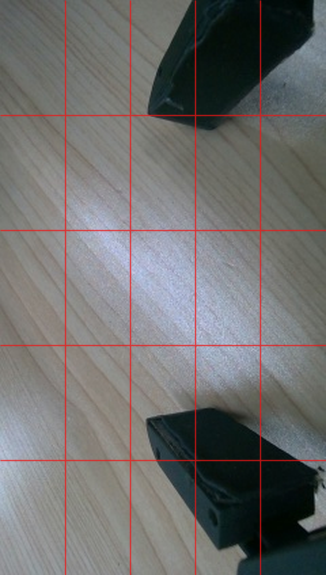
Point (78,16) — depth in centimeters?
12
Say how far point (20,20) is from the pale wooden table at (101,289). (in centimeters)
13
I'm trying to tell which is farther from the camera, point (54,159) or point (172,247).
point (54,159)
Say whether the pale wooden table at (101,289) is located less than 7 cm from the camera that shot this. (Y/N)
N
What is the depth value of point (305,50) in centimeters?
9
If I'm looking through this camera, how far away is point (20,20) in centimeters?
13
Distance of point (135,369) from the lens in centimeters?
11
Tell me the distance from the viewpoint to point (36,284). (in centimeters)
13
